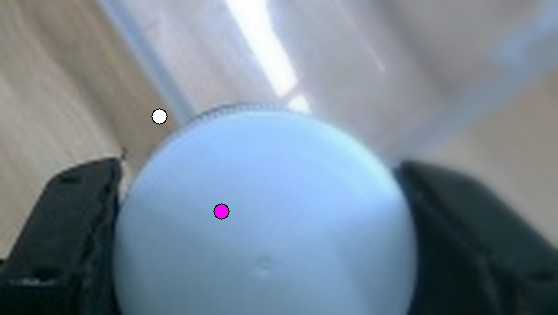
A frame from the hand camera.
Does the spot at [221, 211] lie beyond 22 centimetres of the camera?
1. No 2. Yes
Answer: 1. No
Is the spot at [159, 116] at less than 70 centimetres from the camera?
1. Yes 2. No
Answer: 1. Yes
